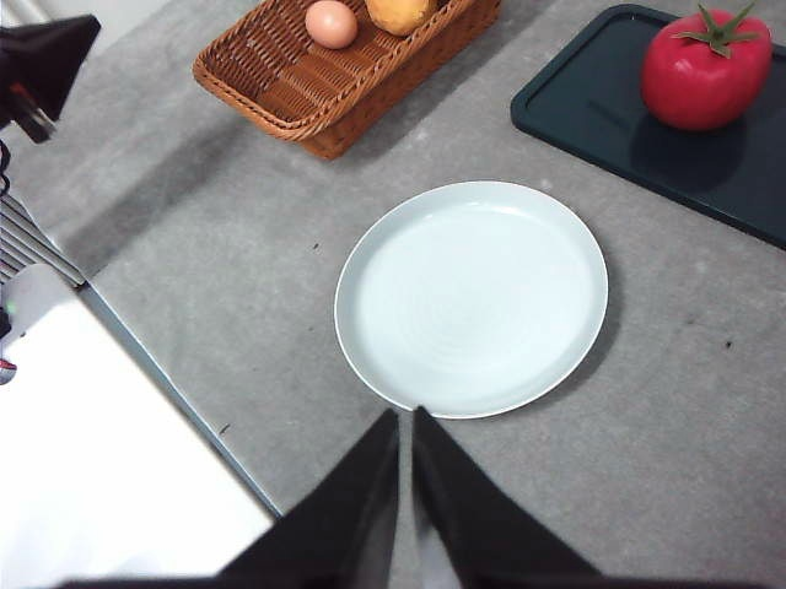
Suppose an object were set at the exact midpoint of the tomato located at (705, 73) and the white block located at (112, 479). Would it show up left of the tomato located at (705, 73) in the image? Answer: yes
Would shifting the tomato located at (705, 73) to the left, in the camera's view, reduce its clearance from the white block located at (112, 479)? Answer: yes
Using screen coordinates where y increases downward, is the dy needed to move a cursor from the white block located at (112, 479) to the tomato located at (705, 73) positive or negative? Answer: negative
